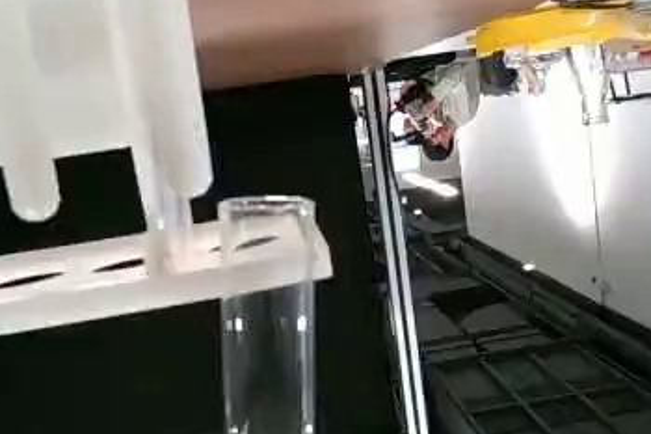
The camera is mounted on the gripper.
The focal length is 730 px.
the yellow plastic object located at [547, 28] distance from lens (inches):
29.3
